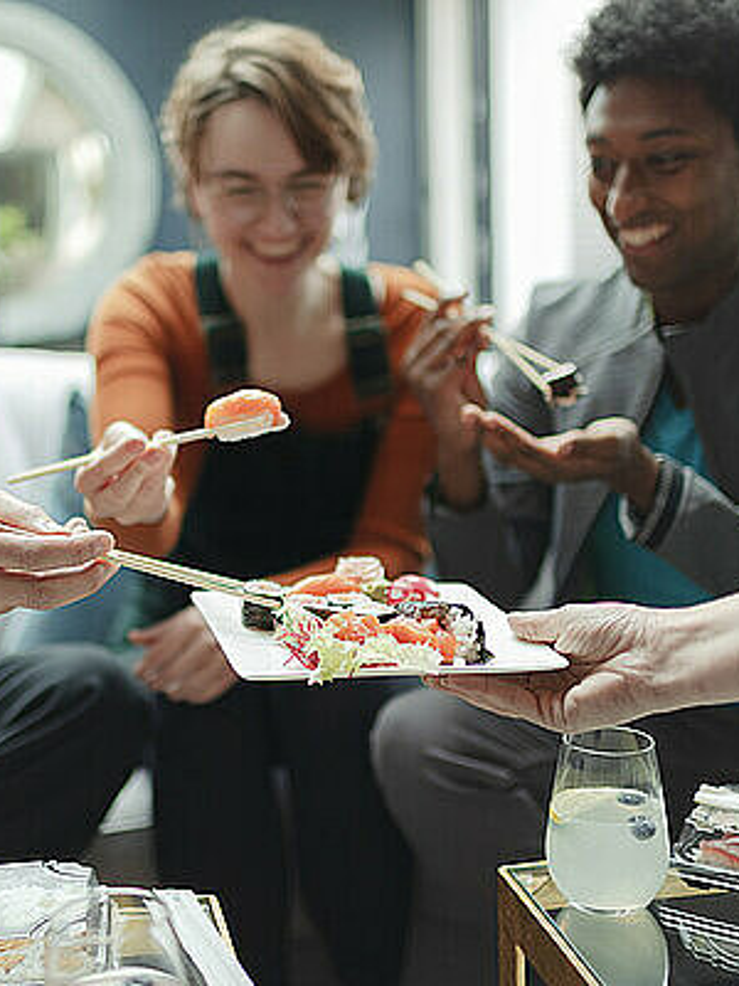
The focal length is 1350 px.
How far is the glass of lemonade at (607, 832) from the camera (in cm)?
110.7
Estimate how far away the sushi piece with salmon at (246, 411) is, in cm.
140.5
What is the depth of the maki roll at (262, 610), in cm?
137.4
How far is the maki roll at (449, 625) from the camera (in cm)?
134.5
